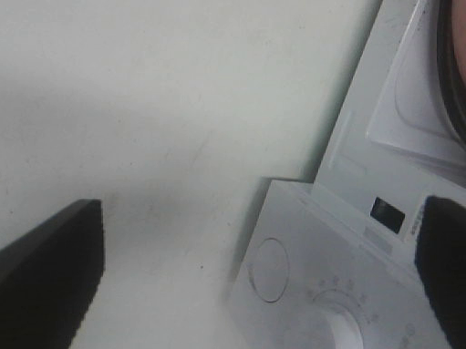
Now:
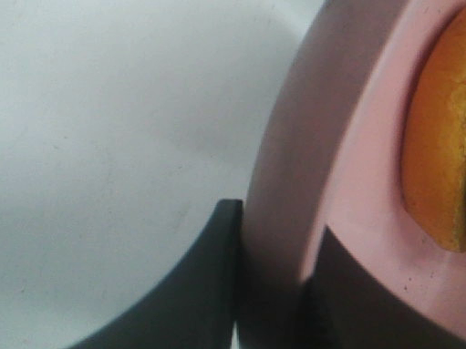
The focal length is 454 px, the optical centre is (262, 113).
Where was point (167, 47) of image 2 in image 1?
[37, 39]
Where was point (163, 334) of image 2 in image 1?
on the gripper
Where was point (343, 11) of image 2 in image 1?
moved
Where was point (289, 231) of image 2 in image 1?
moved
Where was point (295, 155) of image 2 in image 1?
moved
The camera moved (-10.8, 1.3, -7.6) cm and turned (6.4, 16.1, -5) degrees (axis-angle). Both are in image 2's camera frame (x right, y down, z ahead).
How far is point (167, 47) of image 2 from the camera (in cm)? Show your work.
In image 1: (37, 39)
Lens distortion: small
Without the rotation = (37, 39) rotated by (-6.4, -16.1, 5) degrees = (-140, 51)
Shift in x = -140 - 167 = -307 px
Pixels from centre = -140 - 262 = -402 px
Depth = (focal length * move right - pixels from centre * move ahead) / shift = (454 * (-10.8) - (-402) * (-7.6)) / (-307) = (-4903.2 - 3055.2) / (-307) = -7958.4 / (-307) = 25.9 cm
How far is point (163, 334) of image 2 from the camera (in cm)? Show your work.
In image 1: it moves with the camera, so can't triangulate
Depth by eye ~ 6.2 cm
